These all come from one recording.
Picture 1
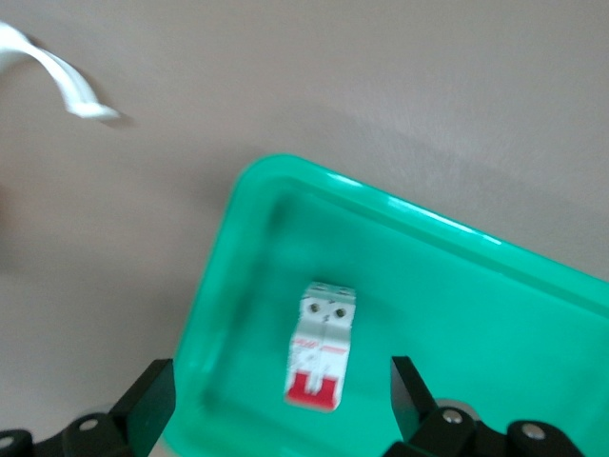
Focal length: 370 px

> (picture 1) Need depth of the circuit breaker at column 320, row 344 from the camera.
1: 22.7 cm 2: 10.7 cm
1
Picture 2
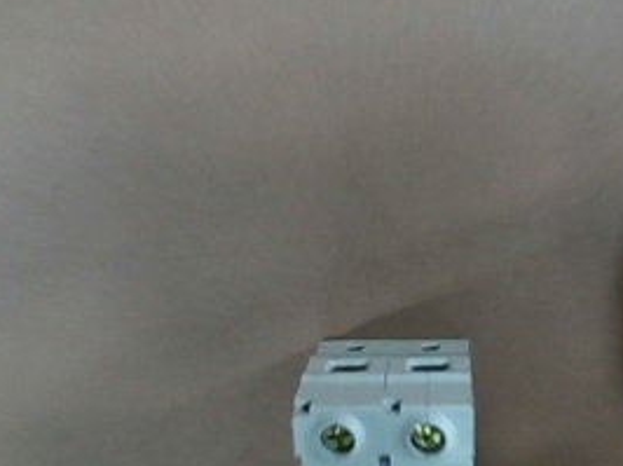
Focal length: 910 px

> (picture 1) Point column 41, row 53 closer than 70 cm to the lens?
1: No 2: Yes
2
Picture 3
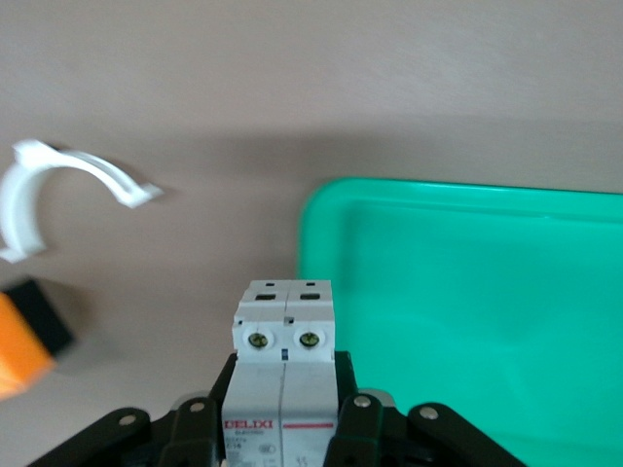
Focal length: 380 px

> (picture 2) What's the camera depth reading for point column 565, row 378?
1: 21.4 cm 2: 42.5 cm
1
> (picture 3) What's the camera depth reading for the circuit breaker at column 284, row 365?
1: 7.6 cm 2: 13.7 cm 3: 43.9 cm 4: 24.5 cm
2
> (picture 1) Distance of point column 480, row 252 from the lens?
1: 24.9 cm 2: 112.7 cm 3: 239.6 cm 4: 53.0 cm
1
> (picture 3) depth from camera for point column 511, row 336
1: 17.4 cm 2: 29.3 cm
2
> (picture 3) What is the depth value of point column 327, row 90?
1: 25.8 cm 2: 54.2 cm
1
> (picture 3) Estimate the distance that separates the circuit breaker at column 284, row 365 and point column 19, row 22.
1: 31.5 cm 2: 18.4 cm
1
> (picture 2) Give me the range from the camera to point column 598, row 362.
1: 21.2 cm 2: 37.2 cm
1
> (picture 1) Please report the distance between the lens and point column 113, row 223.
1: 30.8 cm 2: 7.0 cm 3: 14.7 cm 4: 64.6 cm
1
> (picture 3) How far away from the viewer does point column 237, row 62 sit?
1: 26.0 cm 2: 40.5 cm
1
